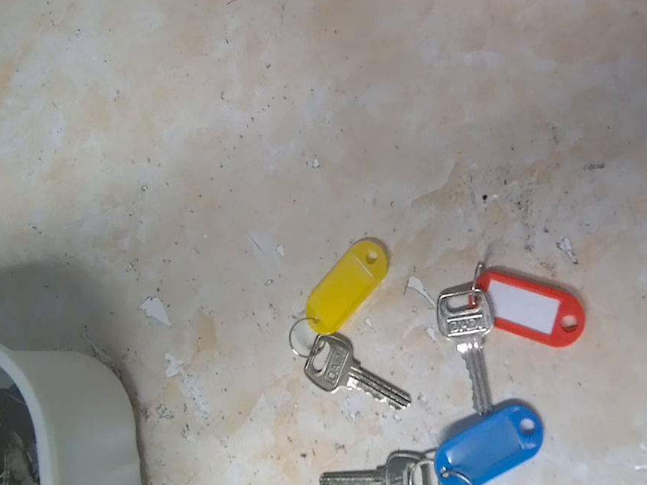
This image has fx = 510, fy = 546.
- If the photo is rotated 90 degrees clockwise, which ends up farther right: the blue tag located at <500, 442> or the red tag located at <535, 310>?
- The red tag
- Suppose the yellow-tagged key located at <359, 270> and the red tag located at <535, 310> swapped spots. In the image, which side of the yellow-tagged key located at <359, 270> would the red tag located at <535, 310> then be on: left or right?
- Left
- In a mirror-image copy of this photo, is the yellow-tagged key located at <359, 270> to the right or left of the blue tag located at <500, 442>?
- Right
